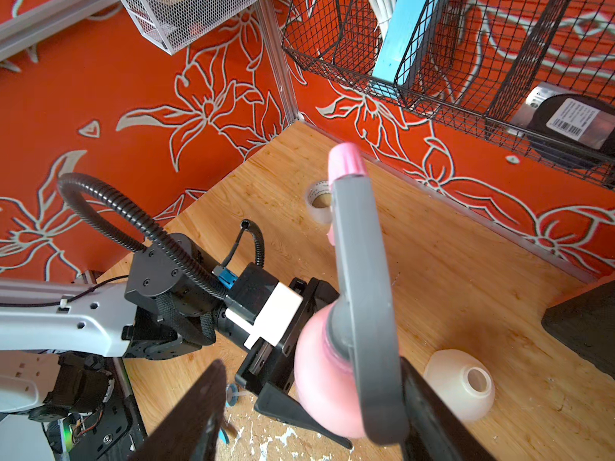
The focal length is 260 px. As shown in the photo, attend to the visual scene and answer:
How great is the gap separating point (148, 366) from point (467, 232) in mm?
696

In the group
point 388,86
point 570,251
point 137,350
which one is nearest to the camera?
point 137,350

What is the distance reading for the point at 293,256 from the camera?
584 mm

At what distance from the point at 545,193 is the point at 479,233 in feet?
0.402

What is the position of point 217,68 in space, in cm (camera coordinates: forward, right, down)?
(65.5, -23.0, -38.7)

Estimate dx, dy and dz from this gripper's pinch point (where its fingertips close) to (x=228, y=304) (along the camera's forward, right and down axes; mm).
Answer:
(102, -62, 4)

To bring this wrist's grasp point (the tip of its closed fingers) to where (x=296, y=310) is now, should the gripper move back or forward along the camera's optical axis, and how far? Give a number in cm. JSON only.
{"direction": "forward", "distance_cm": 10.5}

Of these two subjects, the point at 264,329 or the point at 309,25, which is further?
the point at 309,25

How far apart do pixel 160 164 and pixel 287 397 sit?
66.6cm

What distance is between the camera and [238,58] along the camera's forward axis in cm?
67.5

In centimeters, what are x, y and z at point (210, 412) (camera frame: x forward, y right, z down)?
(8.2, -3.0, 5.3)

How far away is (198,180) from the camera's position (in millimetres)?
782

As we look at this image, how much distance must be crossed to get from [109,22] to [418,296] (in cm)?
76.0

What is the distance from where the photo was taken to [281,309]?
0.637 feet

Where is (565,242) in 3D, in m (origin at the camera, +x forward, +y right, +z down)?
(0.458, 0.465, 0.020)

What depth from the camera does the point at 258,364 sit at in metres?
0.234

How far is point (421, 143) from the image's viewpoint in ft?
1.852

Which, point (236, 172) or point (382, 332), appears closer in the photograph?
point (382, 332)

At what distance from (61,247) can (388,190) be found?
2.627ft

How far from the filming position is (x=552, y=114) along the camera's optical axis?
0.871 feet

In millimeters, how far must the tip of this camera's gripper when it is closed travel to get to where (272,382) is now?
150

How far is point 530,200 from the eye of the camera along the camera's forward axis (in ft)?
1.508

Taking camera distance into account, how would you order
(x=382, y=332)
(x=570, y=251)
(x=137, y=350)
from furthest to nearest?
(x=570, y=251) > (x=137, y=350) > (x=382, y=332)

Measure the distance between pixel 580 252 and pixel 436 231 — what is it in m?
0.231

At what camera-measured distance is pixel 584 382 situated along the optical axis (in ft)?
1.234

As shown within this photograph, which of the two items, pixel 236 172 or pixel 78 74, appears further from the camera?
pixel 236 172

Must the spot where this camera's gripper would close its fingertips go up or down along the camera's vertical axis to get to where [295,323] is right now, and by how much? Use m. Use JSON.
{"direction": "down", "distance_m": 0.020}
